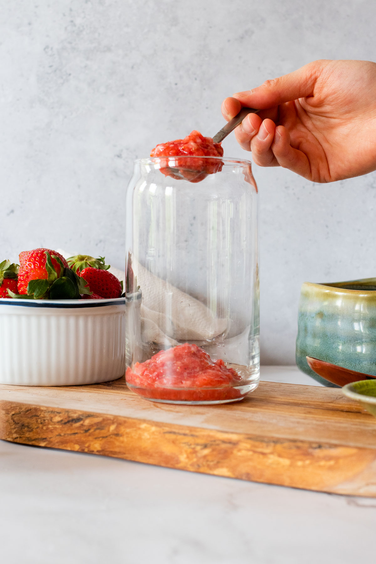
Prompt: What's the distance from my viewpoint to the metal spoon near <218, 136>? Measure in inches. A rough figure will do. Just the number.
Response: 17

Prompt: The glass tumbler: how wide? Measure in inches. A rough figure will do. Just the number.
Response: 3

Prompt: What's the span of the crushed strawberry in glass near <184, 377> along its longest direction? Measure in inches. A rough figure will do. Just the number.
Response: 2

Prompt: length the glass tumbler please
Measure in inches. A rough figure will do. Just the number.
Response: 5

